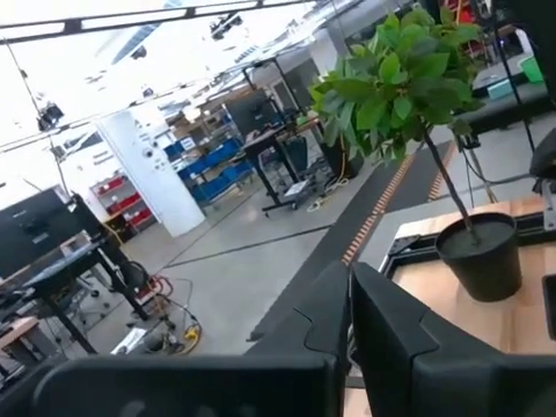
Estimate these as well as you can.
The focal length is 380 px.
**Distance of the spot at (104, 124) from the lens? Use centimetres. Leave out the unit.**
489.2

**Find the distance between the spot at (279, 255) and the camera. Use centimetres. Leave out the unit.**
333.2

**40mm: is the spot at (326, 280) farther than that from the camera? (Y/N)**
Y

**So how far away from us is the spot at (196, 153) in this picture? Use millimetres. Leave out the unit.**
5378

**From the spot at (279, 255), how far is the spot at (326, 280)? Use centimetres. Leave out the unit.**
326.8

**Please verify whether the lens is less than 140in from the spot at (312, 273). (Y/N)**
Y

